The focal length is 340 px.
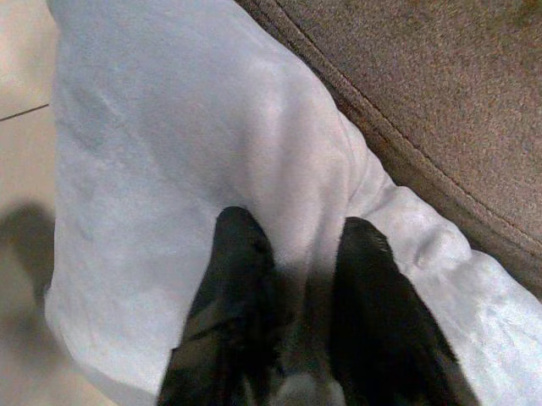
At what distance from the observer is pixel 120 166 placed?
0.373 feet

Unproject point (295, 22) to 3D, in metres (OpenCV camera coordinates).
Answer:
(0.008, -0.062, 0.119)

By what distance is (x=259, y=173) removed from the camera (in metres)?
0.082

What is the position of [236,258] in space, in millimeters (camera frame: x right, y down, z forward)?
(-7, 11, 67)

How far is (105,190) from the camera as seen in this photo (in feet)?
0.395

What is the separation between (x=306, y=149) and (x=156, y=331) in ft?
0.293

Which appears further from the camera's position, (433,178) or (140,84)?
(433,178)

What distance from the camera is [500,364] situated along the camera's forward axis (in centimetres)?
10.4

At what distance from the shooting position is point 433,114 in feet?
0.383

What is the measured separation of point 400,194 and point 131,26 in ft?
0.348

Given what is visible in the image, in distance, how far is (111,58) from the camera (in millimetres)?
104

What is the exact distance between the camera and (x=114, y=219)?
121 mm

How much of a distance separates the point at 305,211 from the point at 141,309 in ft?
0.272

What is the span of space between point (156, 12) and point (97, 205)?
0.225 feet

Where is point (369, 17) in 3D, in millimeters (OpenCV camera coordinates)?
(33, -62, 115)

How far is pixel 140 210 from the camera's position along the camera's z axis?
11.6 cm

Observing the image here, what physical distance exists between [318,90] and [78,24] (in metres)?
0.080

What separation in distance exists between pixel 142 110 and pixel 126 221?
0.131 feet

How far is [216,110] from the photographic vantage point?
9.0 centimetres

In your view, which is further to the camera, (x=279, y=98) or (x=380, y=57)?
(x=380, y=57)
